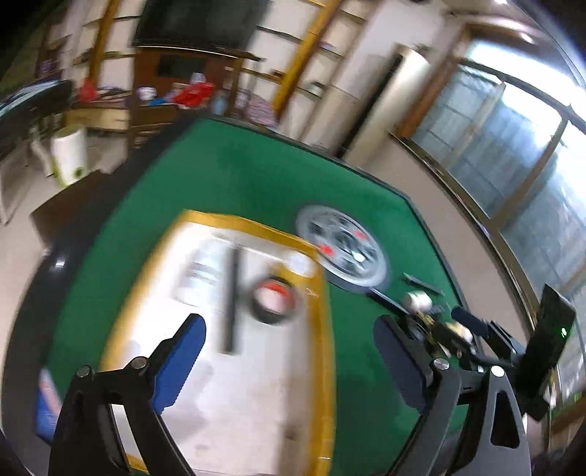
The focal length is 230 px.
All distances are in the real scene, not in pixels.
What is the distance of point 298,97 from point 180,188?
206.4 cm

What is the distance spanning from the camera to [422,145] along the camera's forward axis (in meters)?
1.64

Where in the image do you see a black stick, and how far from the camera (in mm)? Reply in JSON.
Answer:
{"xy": [232, 301], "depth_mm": 246}

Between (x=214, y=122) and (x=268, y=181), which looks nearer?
(x=268, y=181)

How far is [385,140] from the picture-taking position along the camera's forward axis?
6.325ft

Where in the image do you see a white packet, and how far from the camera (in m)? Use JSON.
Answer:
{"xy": [203, 273], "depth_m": 0.248}

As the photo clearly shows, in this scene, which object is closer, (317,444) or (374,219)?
(317,444)

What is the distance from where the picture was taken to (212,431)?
0.481ft

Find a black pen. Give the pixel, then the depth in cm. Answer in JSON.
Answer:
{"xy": [422, 282], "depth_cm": 44.6}

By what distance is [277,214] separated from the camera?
1.315 feet

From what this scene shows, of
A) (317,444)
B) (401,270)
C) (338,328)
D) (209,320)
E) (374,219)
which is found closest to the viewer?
(317,444)

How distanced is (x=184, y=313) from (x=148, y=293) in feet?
0.15

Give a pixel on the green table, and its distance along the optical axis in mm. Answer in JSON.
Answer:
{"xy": [249, 175], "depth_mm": 449}

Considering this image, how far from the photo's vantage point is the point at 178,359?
0.08 meters

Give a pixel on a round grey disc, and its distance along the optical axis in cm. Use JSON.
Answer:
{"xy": [342, 250], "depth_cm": 40.6}

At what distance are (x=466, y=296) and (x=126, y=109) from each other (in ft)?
9.57

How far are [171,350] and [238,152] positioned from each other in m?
0.52

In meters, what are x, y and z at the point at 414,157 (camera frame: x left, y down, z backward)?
(-1.063, -0.807, -1.567)

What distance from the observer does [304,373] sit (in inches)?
8.52

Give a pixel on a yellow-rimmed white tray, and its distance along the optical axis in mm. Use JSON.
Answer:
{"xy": [322, 293], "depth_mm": 262}

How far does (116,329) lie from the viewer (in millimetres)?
169

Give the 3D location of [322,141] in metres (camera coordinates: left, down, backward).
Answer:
(-0.353, -1.188, -2.193)

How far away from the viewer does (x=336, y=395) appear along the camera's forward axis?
0.742 ft
